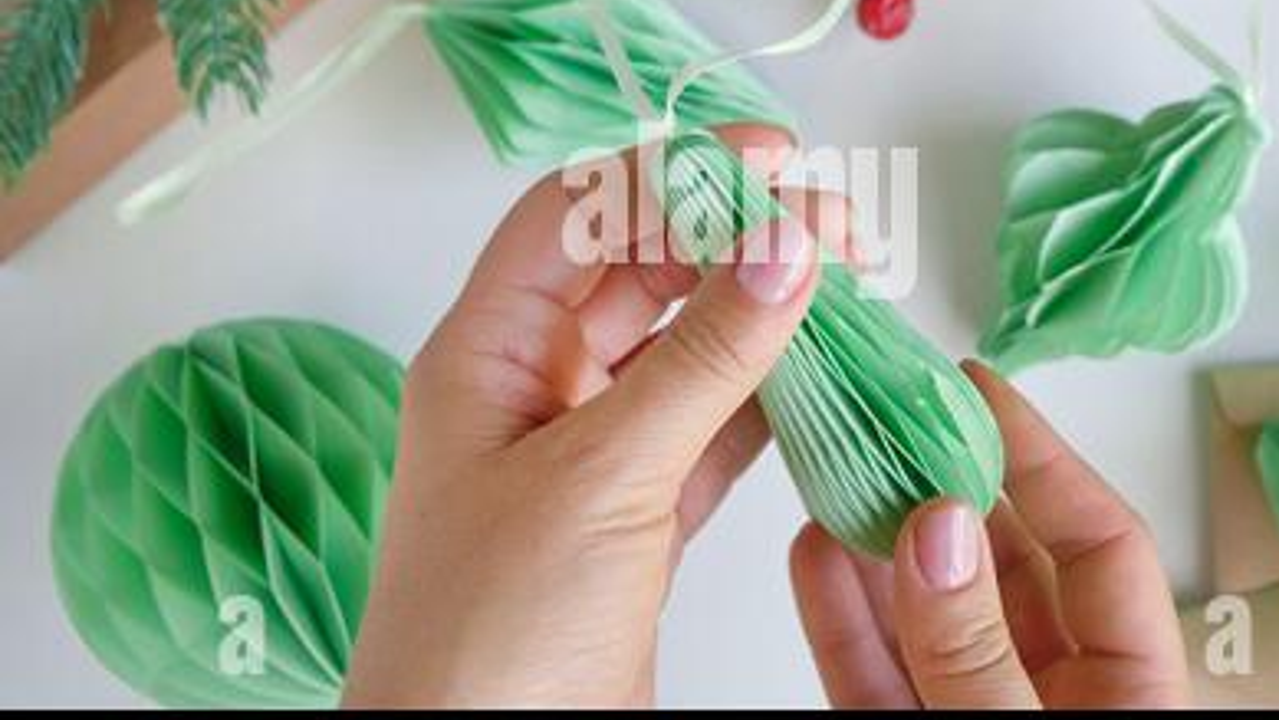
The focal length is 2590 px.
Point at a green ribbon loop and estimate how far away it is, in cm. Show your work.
Location: (271, 116)
Endpoints: (123, 225), (422, 4)
Apparent span = √((422 - 123)² + (225 - 4)²) = 372 px
Physical span ≈ 8.9 cm
Depth = focal length · physical span / apparent span = 2590 · 8.9 / 372 = 62.0 cm
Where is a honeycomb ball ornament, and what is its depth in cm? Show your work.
Location: (231, 514)
Endpoints: (159, 701), (307, 323)
Apparent span = √((307 - 159)² + (701 - 323)²) = 406 px
Physical span ≈ 9.2 cm
Depth = focal length · physical span / apparent span = 2590 · 9.2 / 406 = 58.7 cm
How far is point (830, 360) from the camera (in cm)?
50.0
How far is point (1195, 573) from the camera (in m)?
0.63
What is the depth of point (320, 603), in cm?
58.0
